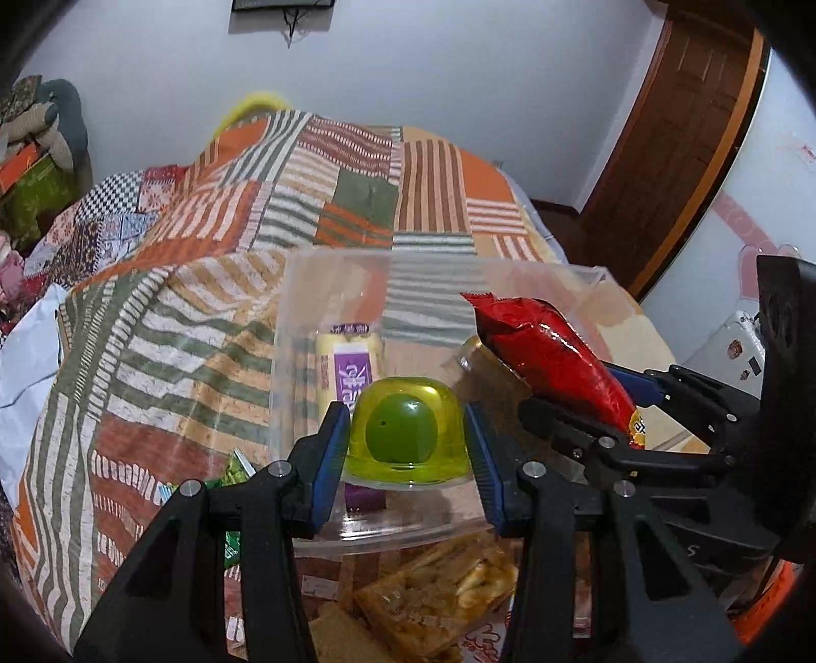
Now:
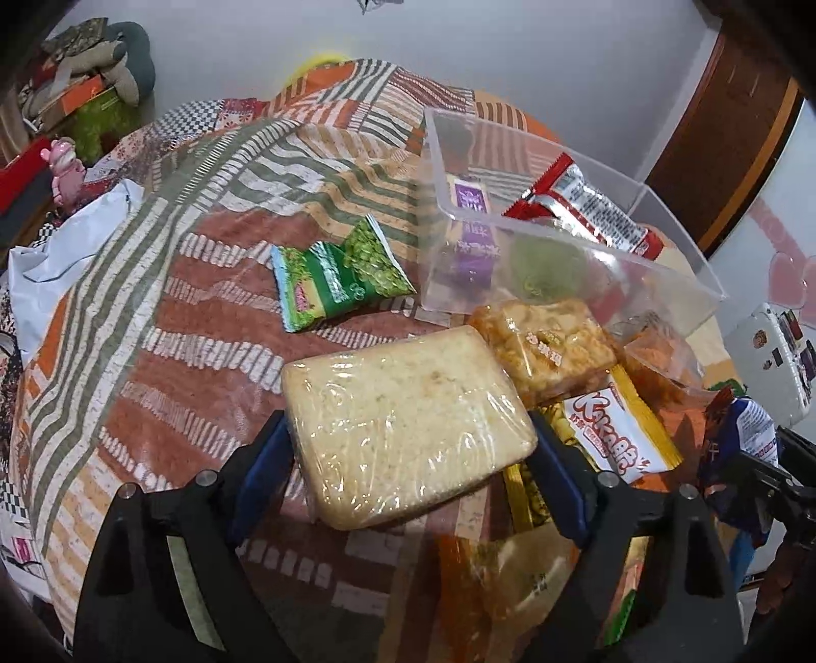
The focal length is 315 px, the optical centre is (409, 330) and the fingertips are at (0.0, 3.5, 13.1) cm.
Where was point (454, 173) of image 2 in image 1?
[337, 329]
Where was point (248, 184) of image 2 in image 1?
[128, 381]
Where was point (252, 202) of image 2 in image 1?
[136, 406]
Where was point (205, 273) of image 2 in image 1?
[120, 490]
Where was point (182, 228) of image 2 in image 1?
[85, 443]
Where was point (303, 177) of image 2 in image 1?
[177, 365]
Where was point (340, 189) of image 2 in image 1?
[212, 386]
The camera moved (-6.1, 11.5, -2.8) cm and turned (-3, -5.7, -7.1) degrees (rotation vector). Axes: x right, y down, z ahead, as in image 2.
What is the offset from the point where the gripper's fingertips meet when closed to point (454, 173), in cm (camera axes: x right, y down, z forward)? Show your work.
Same point in image 1: (337, 329)
Lens distortion: too large to triangulate
Depth ≈ 25.1 cm
Right of the camera ≈ 4.0 cm
Down from the camera ≈ -13.8 cm
From the fingertips = (right, down, depth) − fingertips = (4.0, -13.8, 25.1) − (0.0, 3.5, 13.1) = (4.0, -17.3, 12.0) cm
Would closing now pinch that exact spot? no
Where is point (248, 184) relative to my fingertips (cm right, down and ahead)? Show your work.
Same point in image 1: (128, 381)
Lens distortion: too large to triangulate
Depth ≈ 19.9 cm
Right of the camera ≈ -12.3 cm
Down from the camera ≈ -11.1 cm
From the fingertips = (right, down, depth) − fingertips = (-12.3, -11.1, 19.9) − (0.0, 3.5, 13.1) = (-12.3, -14.6, 6.8) cm
Would closing now pinch that exact spot? no
